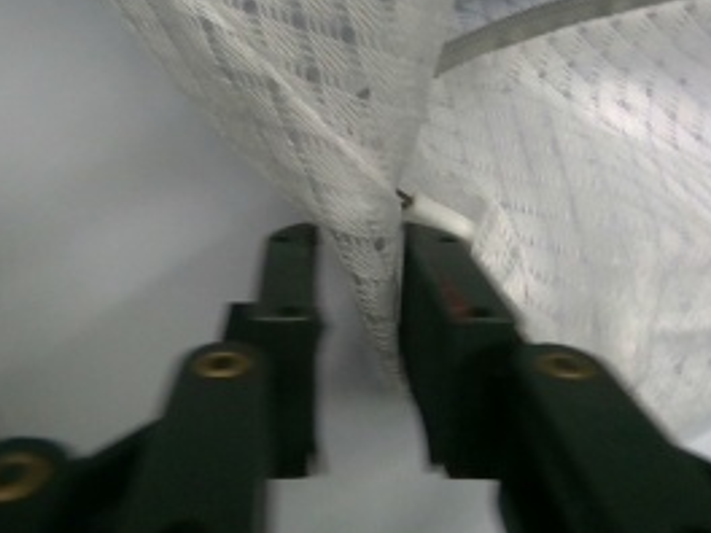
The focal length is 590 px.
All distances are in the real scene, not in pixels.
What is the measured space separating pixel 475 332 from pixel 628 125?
8.1 cm

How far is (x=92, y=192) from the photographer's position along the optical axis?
0.430 feet

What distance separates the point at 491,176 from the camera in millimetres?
118

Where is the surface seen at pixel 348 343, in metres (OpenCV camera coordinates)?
(-0.002, 0.017, 0.127)

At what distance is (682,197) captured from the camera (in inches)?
5.00

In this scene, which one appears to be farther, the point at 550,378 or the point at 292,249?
the point at 292,249

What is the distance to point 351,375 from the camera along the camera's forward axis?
13.1cm

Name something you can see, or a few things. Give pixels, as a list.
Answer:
- mesh (364, 257)

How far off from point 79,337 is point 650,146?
13.1 cm

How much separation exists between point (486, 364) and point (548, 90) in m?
0.076

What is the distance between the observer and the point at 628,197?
125mm

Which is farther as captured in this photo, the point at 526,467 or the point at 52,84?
the point at 52,84

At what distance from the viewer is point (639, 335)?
12.1 cm

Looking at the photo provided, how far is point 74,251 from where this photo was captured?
129mm

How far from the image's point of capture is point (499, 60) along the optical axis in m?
0.123

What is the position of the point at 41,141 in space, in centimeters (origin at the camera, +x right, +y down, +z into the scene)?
(-7.5, -3.0, 13.1)

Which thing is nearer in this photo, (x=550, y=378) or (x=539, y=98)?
(x=550, y=378)

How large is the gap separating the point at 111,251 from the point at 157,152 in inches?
1.02
